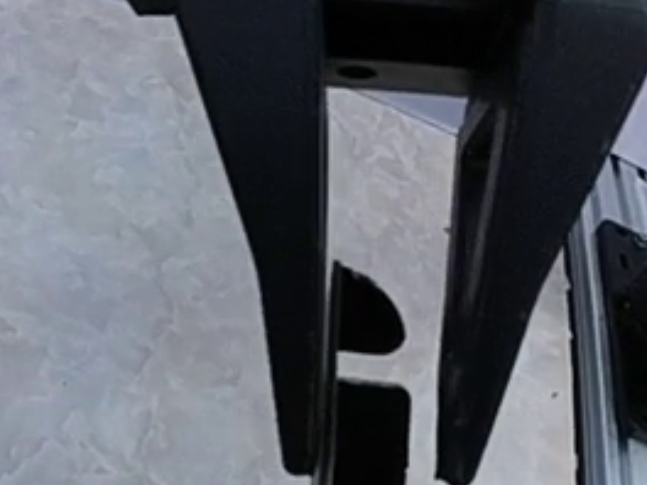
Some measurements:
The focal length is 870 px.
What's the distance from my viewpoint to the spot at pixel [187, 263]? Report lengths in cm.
45.5 cm.
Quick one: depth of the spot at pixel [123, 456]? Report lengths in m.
0.360 m.
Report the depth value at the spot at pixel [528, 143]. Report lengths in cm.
11.3 cm.
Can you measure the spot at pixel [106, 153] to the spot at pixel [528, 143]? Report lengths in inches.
16.1 in.
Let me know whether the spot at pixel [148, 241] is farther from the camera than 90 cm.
No.
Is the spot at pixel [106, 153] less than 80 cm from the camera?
Yes.
